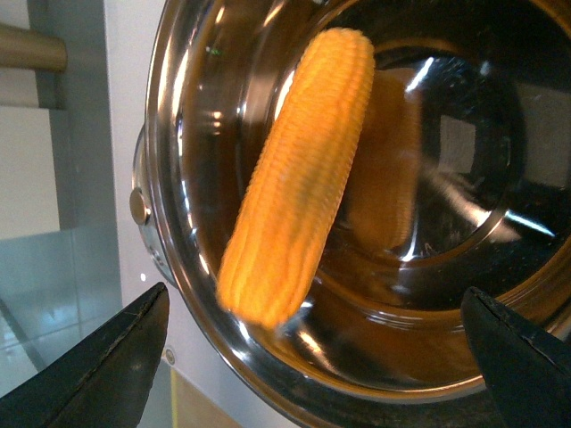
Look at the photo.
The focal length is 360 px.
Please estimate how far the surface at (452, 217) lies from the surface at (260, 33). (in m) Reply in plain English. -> Looks like 0.159 m.
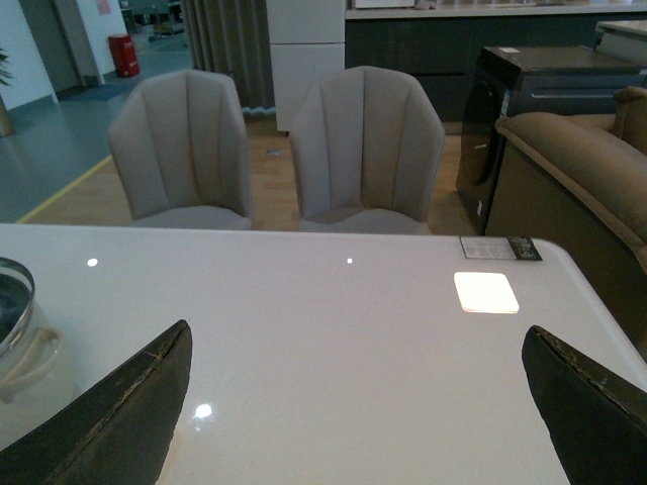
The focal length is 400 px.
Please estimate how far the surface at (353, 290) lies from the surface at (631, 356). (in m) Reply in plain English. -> Looks like 0.407 m.
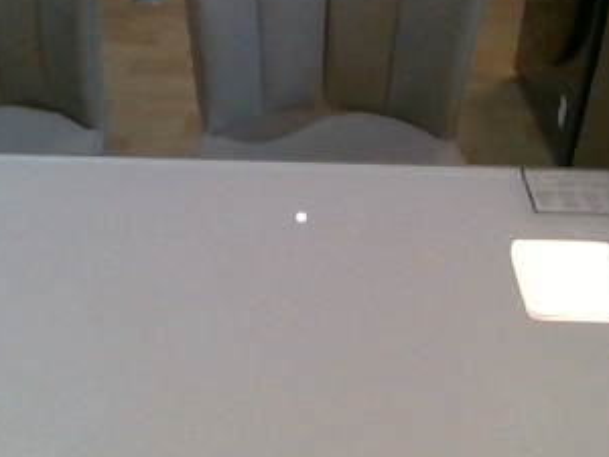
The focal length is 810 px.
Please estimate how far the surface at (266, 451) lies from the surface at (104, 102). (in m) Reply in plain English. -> Looks like 0.887 m.
